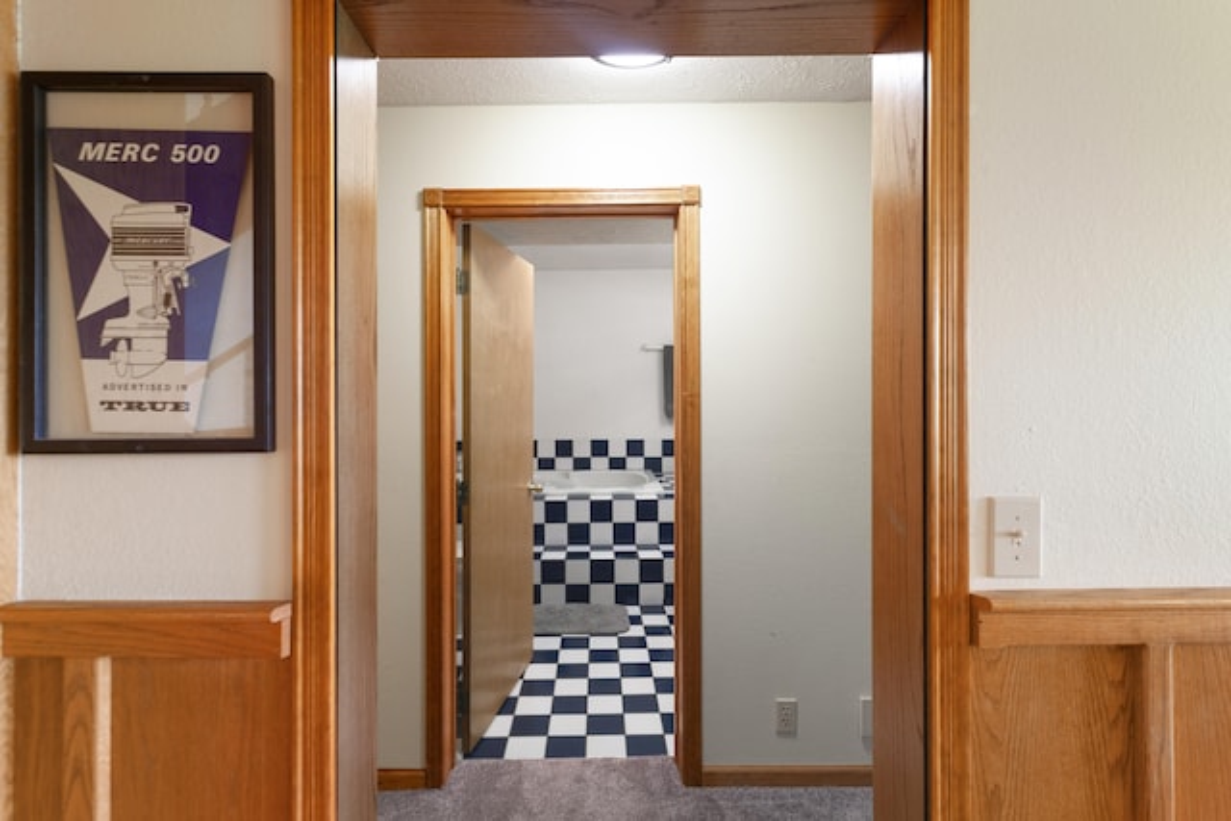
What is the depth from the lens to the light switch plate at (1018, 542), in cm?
102.7
